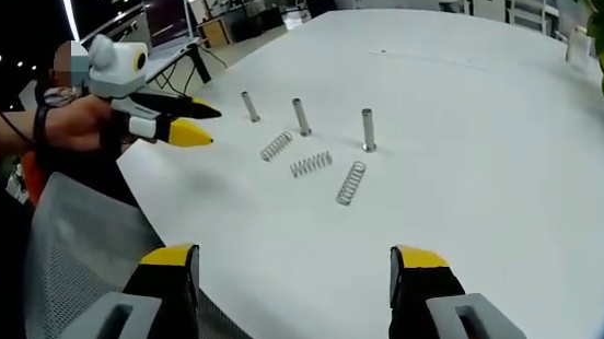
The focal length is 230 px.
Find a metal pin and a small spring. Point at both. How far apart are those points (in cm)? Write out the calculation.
Metal pin: at (306, 130), depth ≈ 33.9 cm
Small spring: at (282, 141), depth ≈ 34.8 cm
Difference in the image plane ≈ 3.9 cm
Depth difference = 34.8 - 33.9 = 0.9 cm
Total distance = √(difference in the image plane² + depth difference²) = √(3.9² + 0.9²) = 4.0 cm
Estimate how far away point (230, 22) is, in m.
4.44
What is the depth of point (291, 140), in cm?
34.4
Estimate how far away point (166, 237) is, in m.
0.27
